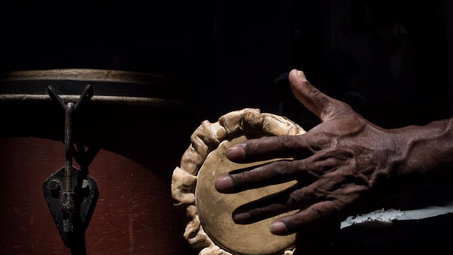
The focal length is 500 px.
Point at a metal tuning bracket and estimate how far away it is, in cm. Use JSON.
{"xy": [70, 181], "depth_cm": 57.7}
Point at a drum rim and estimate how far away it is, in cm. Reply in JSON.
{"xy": [187, 194], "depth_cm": 50.6}
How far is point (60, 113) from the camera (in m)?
0.593
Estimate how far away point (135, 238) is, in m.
0.631
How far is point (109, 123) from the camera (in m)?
0.609
